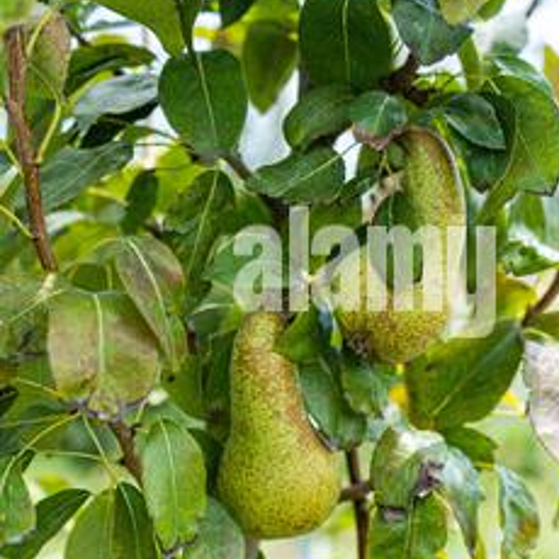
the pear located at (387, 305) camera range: 1048mm
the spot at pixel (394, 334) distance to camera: 1055mm
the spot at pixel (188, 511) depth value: 1050mm
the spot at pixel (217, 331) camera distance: 1172mm
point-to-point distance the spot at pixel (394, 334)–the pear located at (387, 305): 16mm
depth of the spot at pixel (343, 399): 1086mm
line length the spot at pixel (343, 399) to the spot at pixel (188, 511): 99mm
